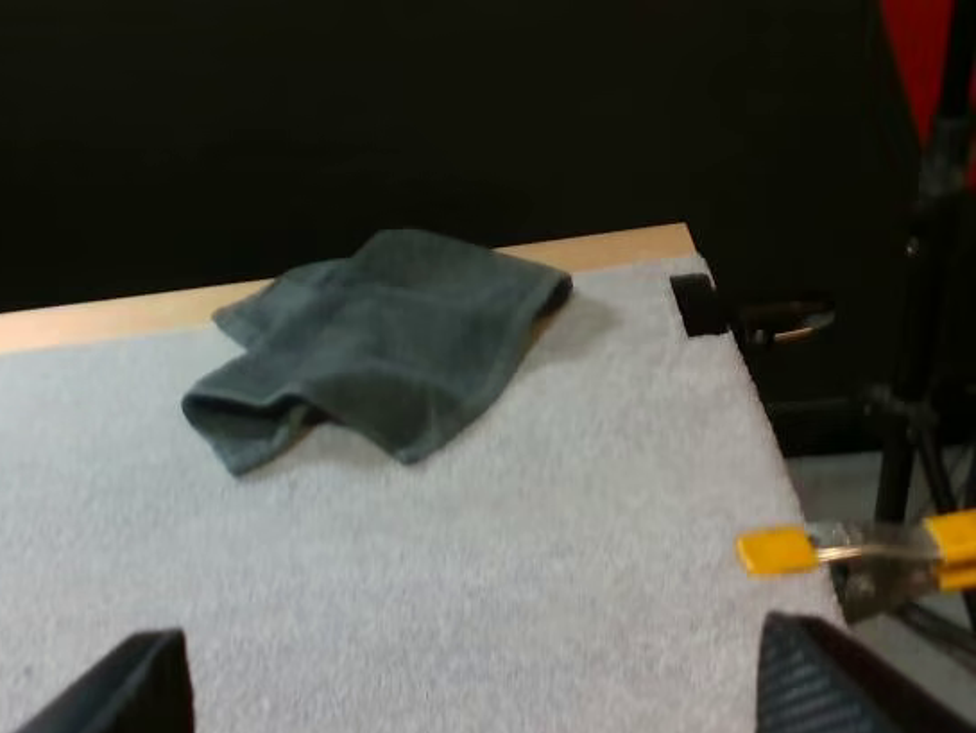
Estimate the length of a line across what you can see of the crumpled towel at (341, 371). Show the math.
True size: about 26.2 cm
Endpoints: (198, 433), (566, 275)
Size in pixels = sqrt((566 - 198)^2 + (433 - 275)^2) = 400 px
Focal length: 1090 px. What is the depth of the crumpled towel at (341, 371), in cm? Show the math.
Distance = focal length * true size / size in pixels = 1090 * 26.2 / 400 = 71.4 cm
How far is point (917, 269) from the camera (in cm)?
102.8
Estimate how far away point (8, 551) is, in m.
0.634
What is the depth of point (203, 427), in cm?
67.8
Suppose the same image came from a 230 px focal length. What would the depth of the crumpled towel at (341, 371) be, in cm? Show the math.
Distance = focal length * true size / size in pixels = 230 * 26.2 / 400 = 15.1 cm
